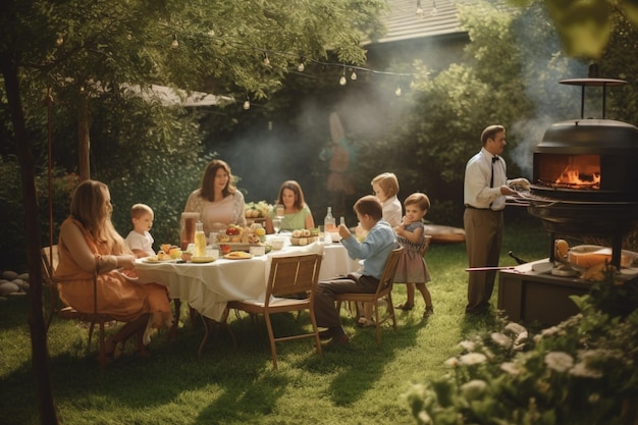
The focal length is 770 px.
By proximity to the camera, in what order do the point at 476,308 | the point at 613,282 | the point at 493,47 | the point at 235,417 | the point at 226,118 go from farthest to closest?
the point at 226,118
the point at 493,47
the point at 476,308
the point at 235,417
the point at 613,282

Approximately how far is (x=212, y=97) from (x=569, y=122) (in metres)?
7.18

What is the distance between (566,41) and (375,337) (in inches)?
221

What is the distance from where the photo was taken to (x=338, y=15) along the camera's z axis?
292 inches

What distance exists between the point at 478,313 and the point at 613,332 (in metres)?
5.08

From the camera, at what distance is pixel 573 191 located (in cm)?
595

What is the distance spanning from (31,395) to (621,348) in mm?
4363

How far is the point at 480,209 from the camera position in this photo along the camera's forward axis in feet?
26.6

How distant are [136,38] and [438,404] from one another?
3.65m

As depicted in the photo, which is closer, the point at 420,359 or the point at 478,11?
the point at 420,359

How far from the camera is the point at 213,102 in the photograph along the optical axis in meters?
11.8

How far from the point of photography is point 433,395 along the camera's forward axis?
306 centimetres

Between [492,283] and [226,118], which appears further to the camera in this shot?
[226,118]

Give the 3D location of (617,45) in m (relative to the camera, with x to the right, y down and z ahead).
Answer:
(4.58, -2.57, 11.84)

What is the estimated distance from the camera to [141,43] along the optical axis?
5.55 metres

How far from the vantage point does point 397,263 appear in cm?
789

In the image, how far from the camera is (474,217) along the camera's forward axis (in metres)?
8.16

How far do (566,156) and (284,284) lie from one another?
2552 mm

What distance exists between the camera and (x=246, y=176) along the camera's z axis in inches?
719

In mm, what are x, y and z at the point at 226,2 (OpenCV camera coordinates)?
(-758, -1726, 6340)

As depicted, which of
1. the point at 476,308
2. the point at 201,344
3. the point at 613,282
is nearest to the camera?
the point at 613,282

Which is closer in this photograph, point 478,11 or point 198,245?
point 198,245

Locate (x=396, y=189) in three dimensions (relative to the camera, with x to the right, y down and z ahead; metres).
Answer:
(0.85, -0.26, 8.41)
